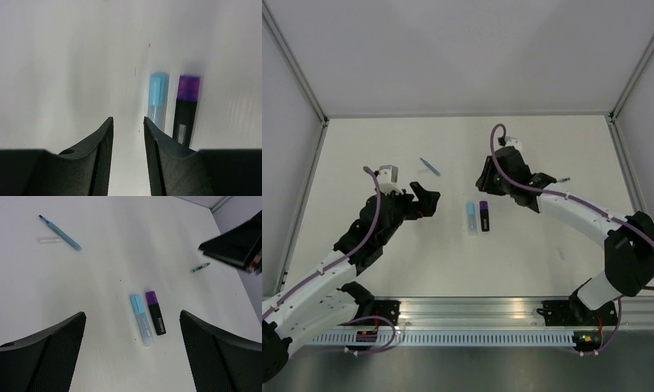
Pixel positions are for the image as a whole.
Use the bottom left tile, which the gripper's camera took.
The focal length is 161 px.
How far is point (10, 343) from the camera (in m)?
0.079
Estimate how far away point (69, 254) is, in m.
0.335
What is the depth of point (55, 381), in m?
0.093
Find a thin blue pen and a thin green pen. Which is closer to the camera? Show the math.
Thin blue pen: at (60, 232), depth ≈ 33.5 cm
Thin green pen: at (200, 268), depth ≈ 53.8 cm
Comparison: 33.5 < 53.8
Closer to the camera: thin blue pen
